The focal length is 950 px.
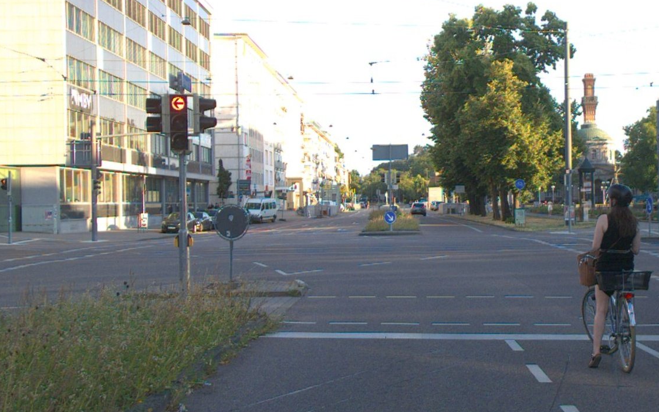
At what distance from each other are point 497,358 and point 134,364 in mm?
4023

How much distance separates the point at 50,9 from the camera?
6108 centimetres

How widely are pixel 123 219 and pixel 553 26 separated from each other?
3621 cm

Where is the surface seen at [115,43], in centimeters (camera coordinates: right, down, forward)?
(-1603, -1161, 7288)

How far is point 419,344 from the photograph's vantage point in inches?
426

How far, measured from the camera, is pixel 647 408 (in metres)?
7.18

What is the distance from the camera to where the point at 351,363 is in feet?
31.1

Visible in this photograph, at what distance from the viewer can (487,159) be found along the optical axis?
66.1 m

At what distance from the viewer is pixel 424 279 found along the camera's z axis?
20.2m

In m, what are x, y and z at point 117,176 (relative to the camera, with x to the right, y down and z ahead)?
(-16.30, -2.13, 74.72)

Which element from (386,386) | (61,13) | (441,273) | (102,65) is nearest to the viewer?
(386,386)

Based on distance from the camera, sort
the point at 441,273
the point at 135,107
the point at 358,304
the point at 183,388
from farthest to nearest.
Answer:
the point at 135,107 > the point at 441,273 > the point at 358,304 > the point at 183,388

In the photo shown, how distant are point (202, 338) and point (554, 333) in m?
4.68

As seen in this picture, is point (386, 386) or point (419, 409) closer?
point (419, 409)

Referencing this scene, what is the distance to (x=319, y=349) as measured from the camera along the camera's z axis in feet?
33.6

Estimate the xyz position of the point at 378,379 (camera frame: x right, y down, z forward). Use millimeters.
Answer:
(436, 1474, 8443)

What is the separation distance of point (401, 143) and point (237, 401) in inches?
1806

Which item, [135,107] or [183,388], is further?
[135,107]

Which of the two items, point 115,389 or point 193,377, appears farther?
point 193,377

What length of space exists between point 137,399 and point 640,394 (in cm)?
402

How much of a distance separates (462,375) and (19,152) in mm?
56594

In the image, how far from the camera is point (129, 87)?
76390 millimetres

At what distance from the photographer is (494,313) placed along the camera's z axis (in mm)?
13962
